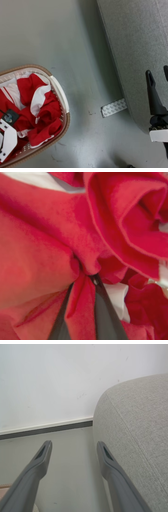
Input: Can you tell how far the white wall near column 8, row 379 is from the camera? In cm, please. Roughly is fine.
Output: 51 cm
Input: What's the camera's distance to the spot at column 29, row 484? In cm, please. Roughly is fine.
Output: 6 cm
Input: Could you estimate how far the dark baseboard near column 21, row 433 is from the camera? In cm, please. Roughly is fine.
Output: 71 cm
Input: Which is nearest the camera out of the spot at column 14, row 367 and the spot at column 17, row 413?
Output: The spot at column 14, row 367
